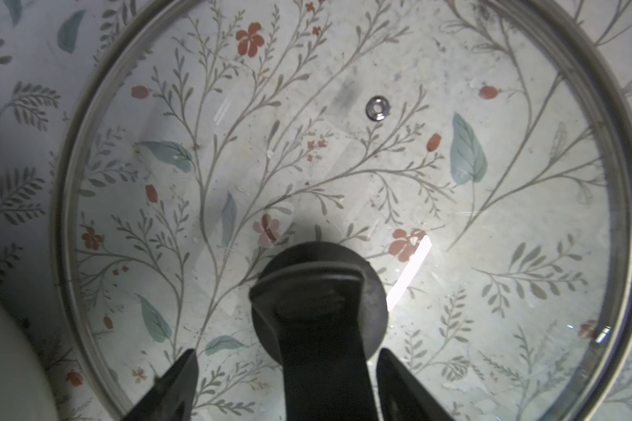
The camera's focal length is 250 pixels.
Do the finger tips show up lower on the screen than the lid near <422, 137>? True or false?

True

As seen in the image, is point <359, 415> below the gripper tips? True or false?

True

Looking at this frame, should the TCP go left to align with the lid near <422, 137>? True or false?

False

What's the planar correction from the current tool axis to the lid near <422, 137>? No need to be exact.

0.07 meters right / 0.07 meters up

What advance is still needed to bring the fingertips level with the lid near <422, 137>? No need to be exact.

0.06 meters

